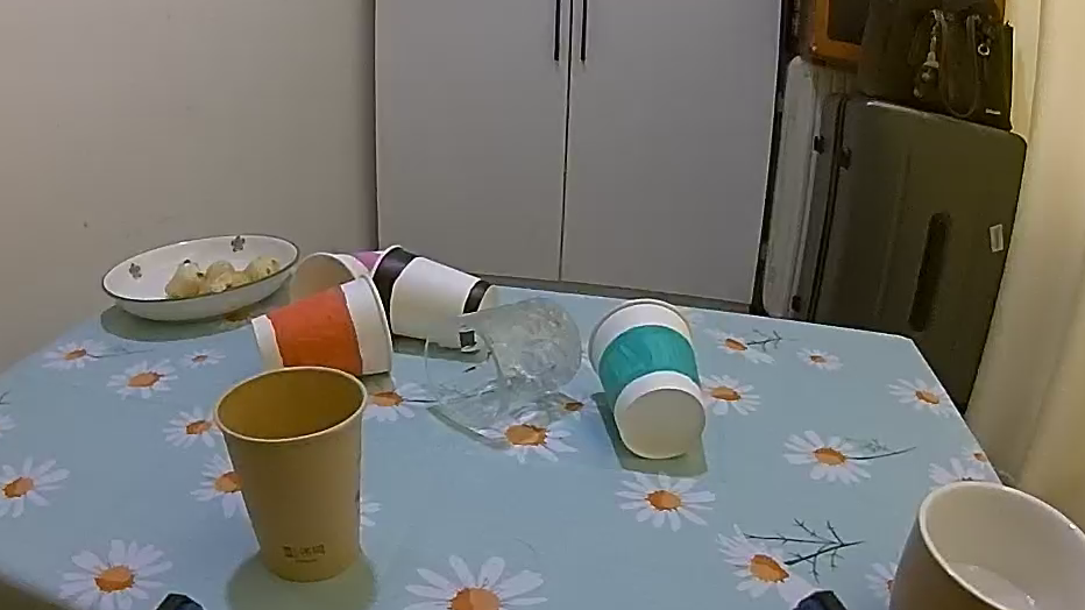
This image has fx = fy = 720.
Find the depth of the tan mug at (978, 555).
about 11.5 inches
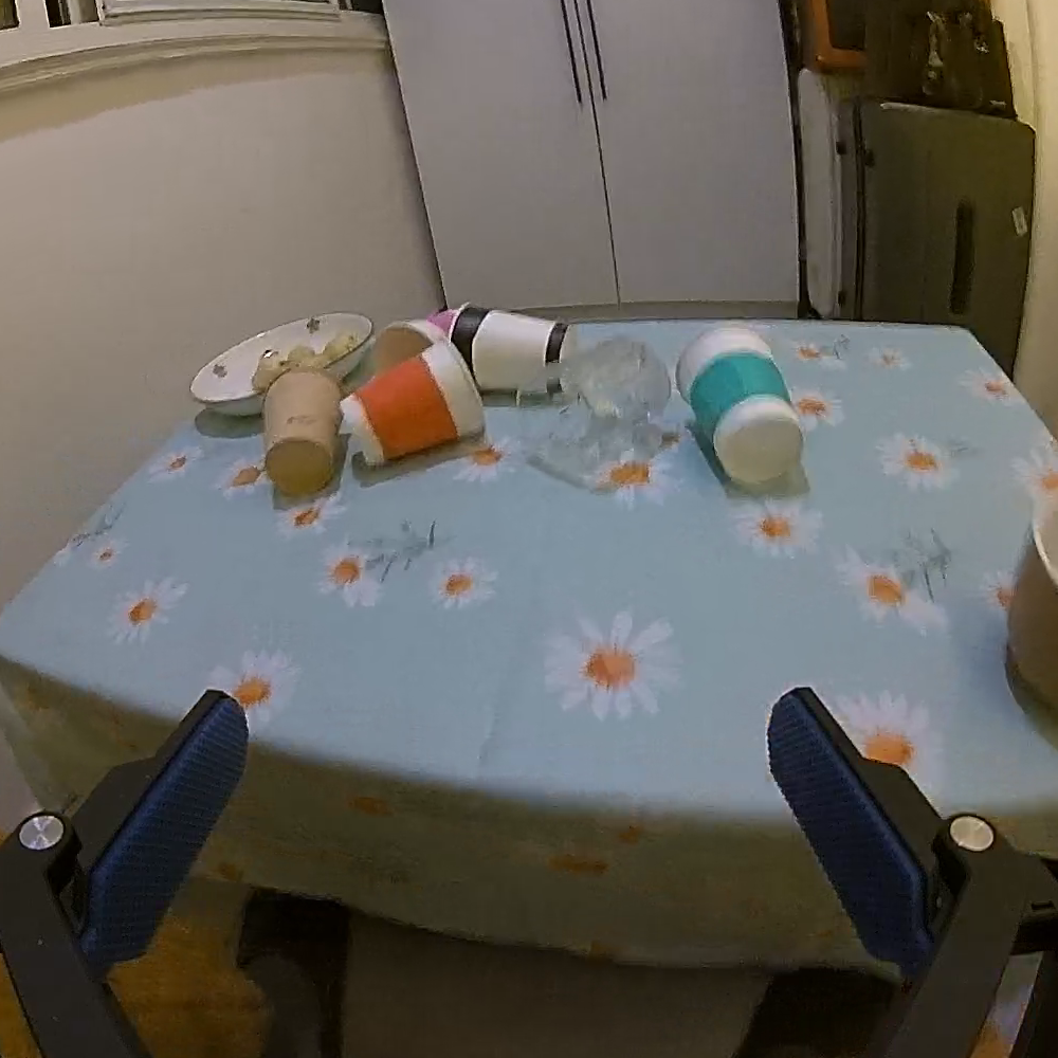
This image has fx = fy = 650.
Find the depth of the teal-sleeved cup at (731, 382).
about 14.9 inches
